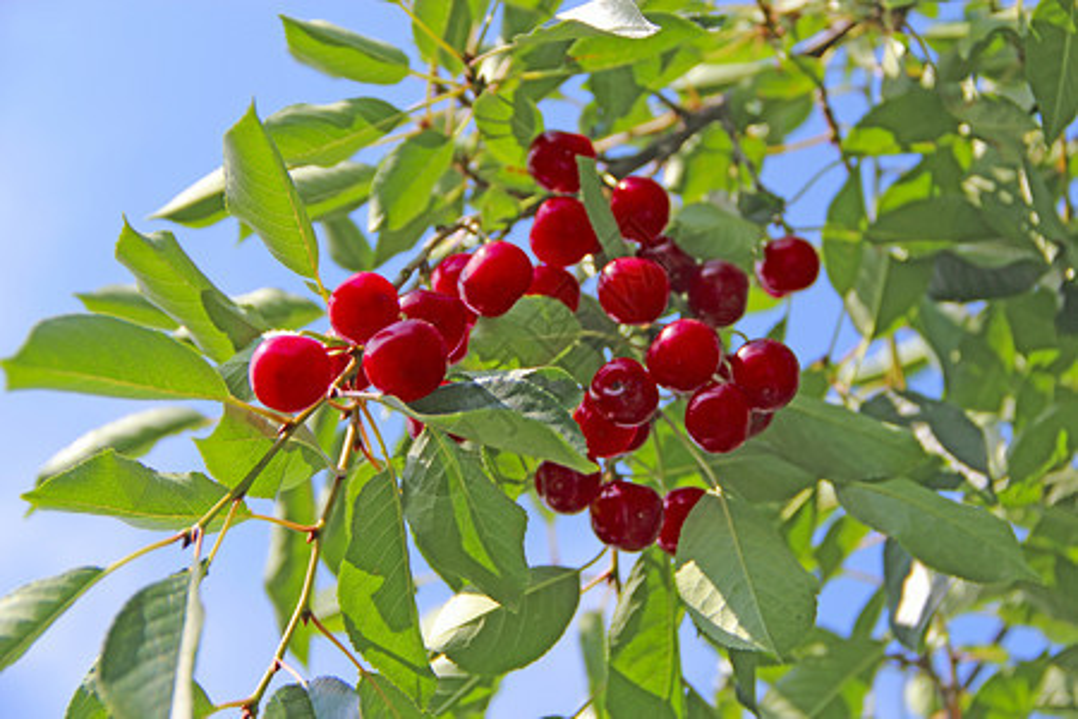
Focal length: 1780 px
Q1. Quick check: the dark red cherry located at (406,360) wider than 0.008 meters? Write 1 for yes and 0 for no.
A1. 1

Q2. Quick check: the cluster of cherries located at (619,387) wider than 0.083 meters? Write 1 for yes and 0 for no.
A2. 1

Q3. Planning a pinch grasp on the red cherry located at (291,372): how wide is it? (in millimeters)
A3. 19

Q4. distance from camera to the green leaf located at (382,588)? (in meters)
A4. 0.431

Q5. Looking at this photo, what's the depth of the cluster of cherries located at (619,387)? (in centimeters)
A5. 44.9

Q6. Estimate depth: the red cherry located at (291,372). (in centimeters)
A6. 41.1

